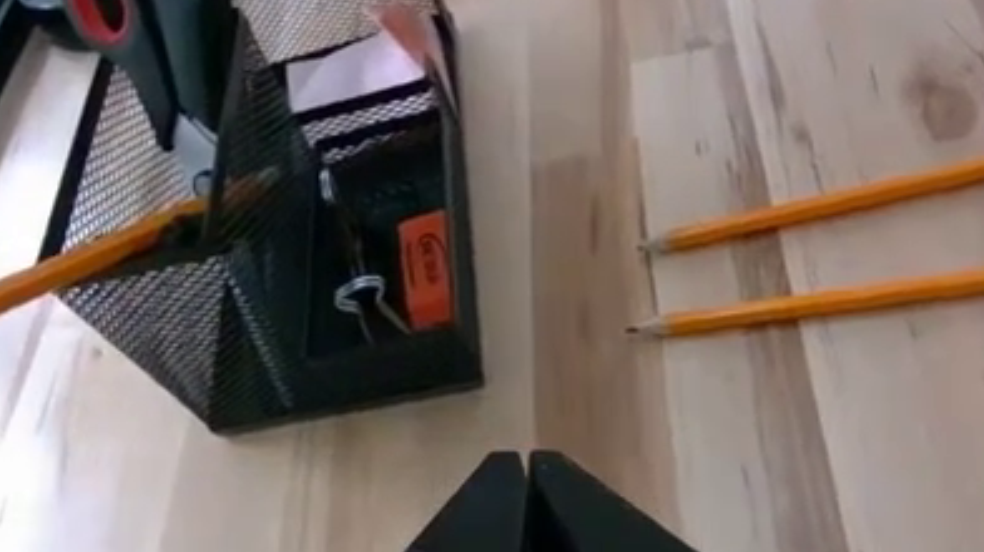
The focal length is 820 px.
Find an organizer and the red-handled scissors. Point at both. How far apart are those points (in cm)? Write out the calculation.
Organizer: pixel (217, 312), depth ≈ 25.2 cm
Red-handled scissors: pixel (161, 33), depth ≈ 25.6 cm
Gap in the image plane ≈ 9.0 cm
Depth gap = 25.6 − 25.2 = 0.4 cm
Straight-line distance = √(gap in the image plane² + depth gap²) = √(9.0² + 0.4²) = 9.0 cm
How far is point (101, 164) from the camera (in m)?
0.261
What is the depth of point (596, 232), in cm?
30.8
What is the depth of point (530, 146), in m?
0.341
